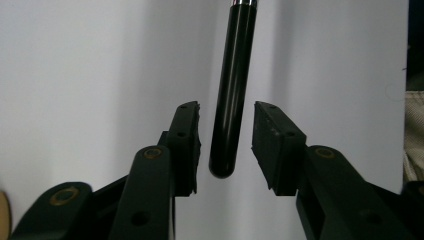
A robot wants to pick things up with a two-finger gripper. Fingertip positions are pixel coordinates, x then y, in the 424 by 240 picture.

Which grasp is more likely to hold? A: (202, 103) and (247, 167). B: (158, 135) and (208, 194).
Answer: A

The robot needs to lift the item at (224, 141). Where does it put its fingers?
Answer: [[197, 121], [259, 131]]

